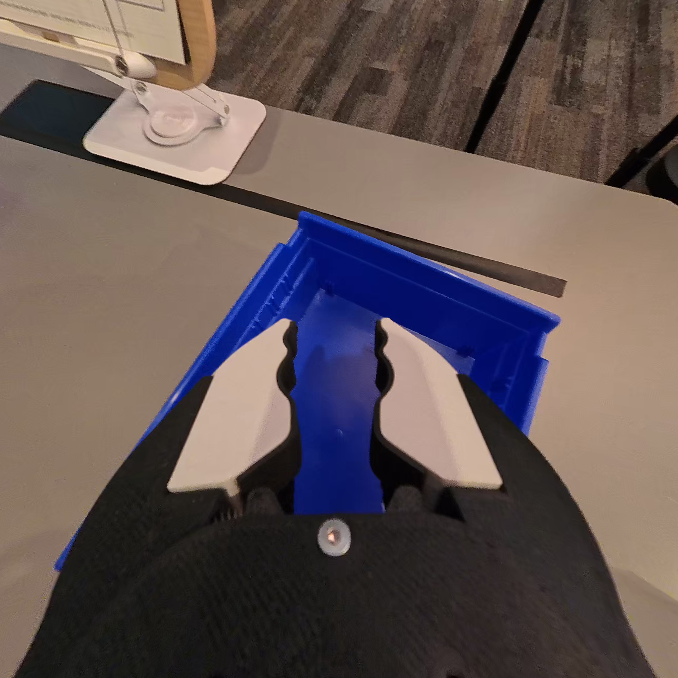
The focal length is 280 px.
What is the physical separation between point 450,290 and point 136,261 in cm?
35.8

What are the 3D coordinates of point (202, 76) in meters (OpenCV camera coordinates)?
(-0.116, -0.224, 0.243)

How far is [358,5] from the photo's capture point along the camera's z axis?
69.07 inches

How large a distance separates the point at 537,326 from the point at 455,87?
1872mm

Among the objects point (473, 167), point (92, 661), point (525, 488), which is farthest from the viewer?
point (473, 167)

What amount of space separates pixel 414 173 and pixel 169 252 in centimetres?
32.8

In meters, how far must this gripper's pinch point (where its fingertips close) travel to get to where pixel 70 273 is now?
0.379

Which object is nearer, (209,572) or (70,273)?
(209,572)

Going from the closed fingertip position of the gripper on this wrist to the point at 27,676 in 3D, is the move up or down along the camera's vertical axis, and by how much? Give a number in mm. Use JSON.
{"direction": "down", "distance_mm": 53}

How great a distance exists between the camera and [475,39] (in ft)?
5.277

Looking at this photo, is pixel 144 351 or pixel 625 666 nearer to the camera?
pixel 625 666

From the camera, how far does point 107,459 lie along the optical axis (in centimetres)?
27.4

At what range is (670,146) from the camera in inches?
51.35

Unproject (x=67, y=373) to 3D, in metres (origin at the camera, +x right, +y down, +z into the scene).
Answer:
(-0.287, 0.037, 0.301)

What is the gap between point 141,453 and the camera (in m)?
0.069

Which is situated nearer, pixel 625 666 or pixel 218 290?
pixel 625 666

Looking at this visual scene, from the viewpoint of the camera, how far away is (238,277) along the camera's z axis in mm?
334

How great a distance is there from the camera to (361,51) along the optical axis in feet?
5.265

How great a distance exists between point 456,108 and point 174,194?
1.646 metres

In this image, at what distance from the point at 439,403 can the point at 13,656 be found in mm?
402

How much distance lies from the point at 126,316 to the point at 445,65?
206.6 cm

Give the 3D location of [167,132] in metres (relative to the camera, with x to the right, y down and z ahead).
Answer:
(-0.236, -0.286, 0.393)

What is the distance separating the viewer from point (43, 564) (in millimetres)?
248

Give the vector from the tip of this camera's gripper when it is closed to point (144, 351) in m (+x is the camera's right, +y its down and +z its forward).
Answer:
(-0.209, 0.019, 0.162)

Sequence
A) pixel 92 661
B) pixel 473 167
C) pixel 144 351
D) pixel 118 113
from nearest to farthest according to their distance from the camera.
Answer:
pixel 92 661
pixel 144 351
pixel 473 167
pixel 118 113

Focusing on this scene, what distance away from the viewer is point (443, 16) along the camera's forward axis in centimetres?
169.0

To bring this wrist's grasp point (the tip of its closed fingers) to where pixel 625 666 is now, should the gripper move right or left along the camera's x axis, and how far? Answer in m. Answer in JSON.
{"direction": "right", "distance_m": 0.042}
